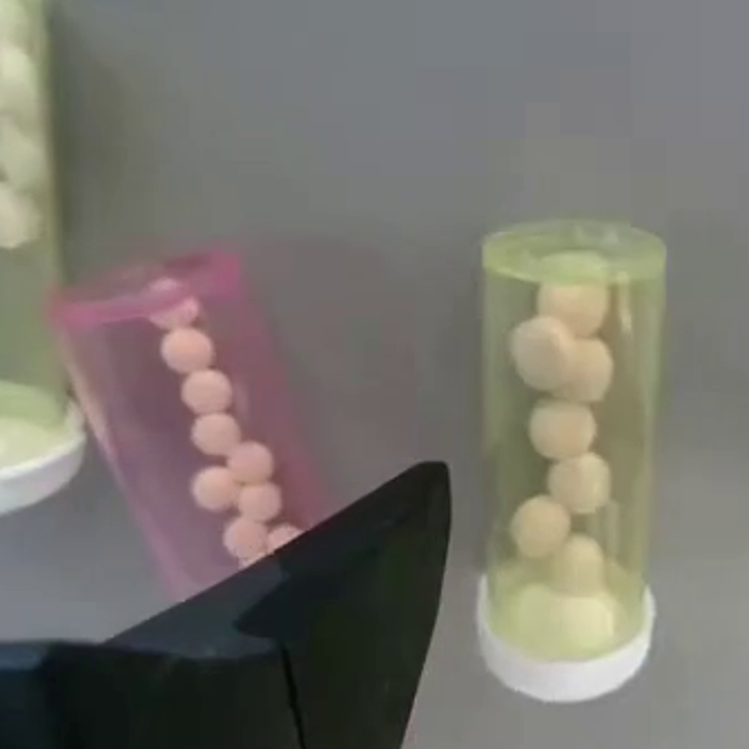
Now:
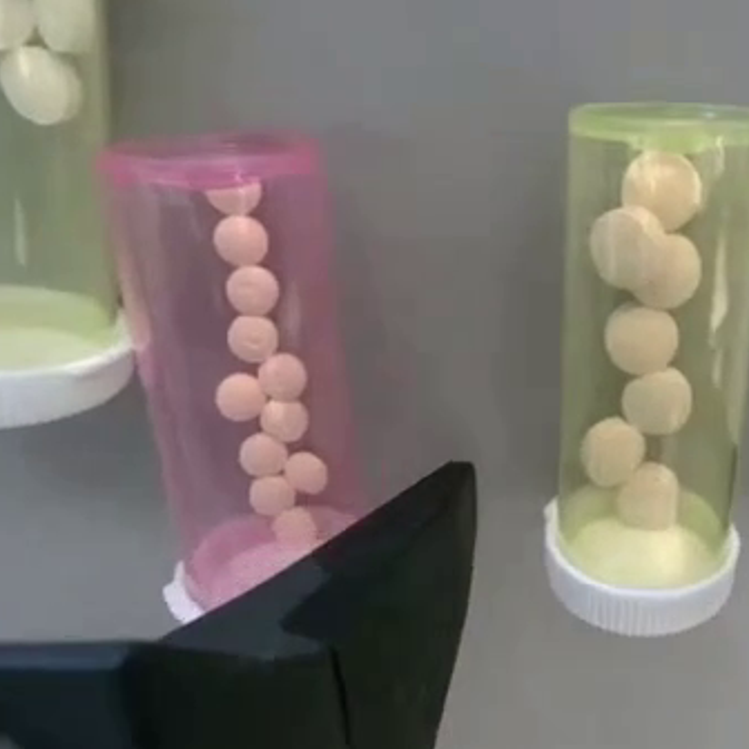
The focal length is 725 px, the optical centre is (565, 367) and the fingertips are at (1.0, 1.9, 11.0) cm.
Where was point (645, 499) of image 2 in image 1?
[573, 568]
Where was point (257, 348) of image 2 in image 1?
[221, 442]
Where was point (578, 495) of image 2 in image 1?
[508, 568]
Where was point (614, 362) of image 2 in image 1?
[536, 449]
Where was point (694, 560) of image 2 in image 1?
[616, 622]
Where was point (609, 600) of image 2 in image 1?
[536, 667]
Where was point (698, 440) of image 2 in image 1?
[618, 515]
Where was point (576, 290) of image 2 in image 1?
[495, 389]
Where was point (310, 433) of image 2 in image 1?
[285, 508]
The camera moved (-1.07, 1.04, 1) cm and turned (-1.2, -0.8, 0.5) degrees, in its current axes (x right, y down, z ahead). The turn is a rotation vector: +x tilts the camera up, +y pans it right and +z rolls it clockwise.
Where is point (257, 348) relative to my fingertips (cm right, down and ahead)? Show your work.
In image 1: (221, 442)
Lens distortion: small
Corrected for the turn = (221, 442) rotated by (1.2, 0.8, -0.5) degrees = (235, 429)
Shift in y = 429 - 348 = 81 px
Pixels from centre = 429 - 367 = 62 px
Depth = (focal length * move down - pixels from centre * move ahead) / shift = (725 * 1.04 - 62 * 1) / 81 = (754 - 62) / 81 = 692 / 81 = 8.5 cm
Right of the camera = (x - centre x) * depth / focal length = (257 - 565) * 8.5 / 725 = -3.6 cm
Down from the camera = (y - centre y) * depth / focal length = (348 - 367) * 8.5 / 725 = -0.2 cm
From the fingertips = (right, down, depth) - fingertips = (-3.6, -0.2, 8.5) - (1.0, 1.9, 11.0) = (-4.6, -2.1, -2.5) cm
Would closing now pinch that exact spot? no
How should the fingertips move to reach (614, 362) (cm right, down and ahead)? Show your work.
In image 1: (536, 449)
Lens distortion: small
Corrected for the turn = (536, 449) rotated by (1.2, 0.8, -0.5) degrees = (547, 434)
Shift in y = 434 - 362 = 72 px
Pixels from centre = 434 - 367 = 67 px
Depth = (focal length * move down - pixels from centre * move ahead) / shift = (725 * 1.04 - 67 * 1) / 72 = (754 - 67) / 72 = 687 / 72 = 9.5 cm
Right of the camera = (x - centre x) * depth / focal length = (614 - 565) * 9.5 / 725 = 0.6 cm
Down from the camera = (y - centre y) * depth / focal length = (362 - 367) * 9.5 / 725 = -0.1 cm
From the fingertips = (right, down, depth) - fingertips = (0.6, -0.1, 9.5) - (1.0, 1.9, 11.0) = (-0.4, -2.0, -1.5) cm
Would closing now pinch that exact spot? no
